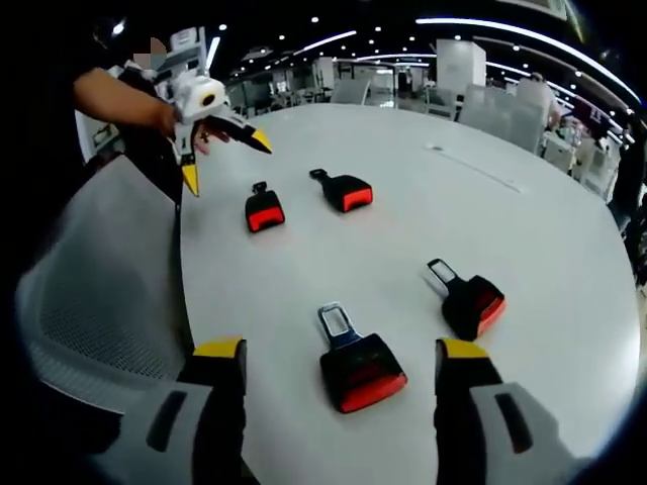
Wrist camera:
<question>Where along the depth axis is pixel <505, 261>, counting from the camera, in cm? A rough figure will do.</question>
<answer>Estimated at 19 cm.</answer>
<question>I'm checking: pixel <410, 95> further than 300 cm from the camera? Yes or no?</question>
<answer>Yes.</answer>
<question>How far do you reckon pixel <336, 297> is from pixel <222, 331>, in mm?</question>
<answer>Somewhere around 111 mm.</answer>
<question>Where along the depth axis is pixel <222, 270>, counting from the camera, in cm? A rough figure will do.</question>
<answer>Estimated at 22 cm.</answer>
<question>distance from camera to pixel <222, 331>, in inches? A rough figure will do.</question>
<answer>Roughly 7 in from the viewpoint.</answer>
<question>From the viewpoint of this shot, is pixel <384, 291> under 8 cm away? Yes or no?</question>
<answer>No.</answer>
